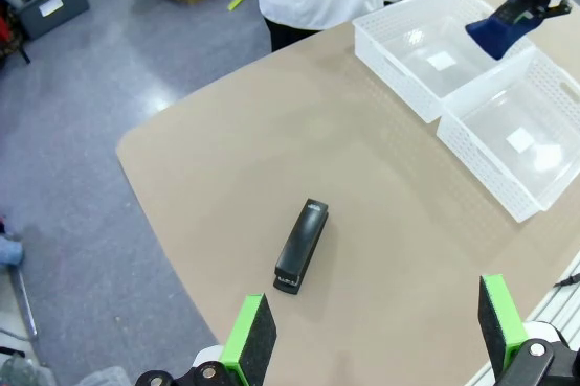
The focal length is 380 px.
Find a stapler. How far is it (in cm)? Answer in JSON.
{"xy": [300, 246], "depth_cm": 44.3}
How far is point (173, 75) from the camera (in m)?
1.810
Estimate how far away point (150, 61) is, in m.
1.857
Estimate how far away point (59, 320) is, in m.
1.192
